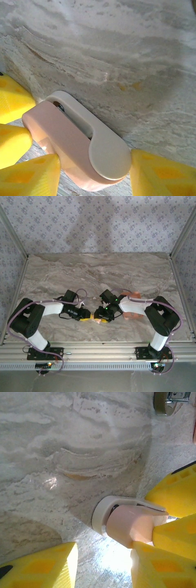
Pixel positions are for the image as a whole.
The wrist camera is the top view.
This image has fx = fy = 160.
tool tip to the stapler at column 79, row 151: 0.5 inches.
